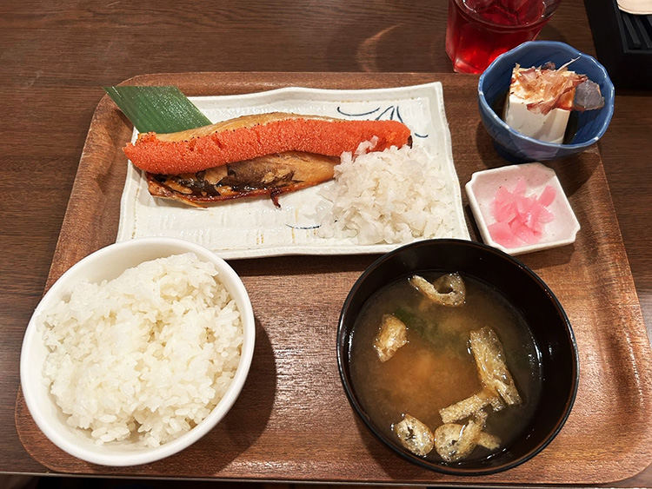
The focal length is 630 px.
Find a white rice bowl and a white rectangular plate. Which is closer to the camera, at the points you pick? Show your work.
White rice bowl: pixel (137, 351), depth ≈ 33.1 cm
White rectangular plate: pixel (302, 204), depth ≈ 43.5 cm
Comparison: 33.1 < 43.5
Answer: white rice bowl
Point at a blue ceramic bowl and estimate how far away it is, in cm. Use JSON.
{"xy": [539, 58], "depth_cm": 43.6}
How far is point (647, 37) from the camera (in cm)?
46.4
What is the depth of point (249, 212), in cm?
43.3
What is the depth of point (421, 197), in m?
0.416
